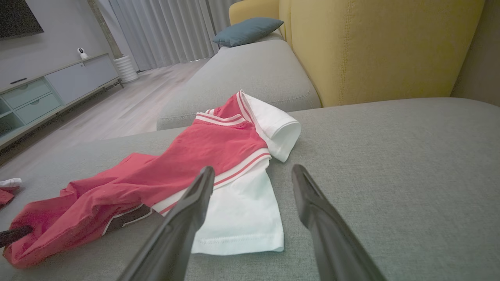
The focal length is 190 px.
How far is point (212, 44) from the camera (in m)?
3.364
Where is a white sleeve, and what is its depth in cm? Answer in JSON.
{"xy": [241, 211], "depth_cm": 21.3}
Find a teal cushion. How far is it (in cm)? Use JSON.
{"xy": [246, 31], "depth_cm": 147.4}
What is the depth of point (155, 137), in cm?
44.3
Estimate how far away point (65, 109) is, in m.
2.105
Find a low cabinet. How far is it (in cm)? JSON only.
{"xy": [54, 85], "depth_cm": 186.9}
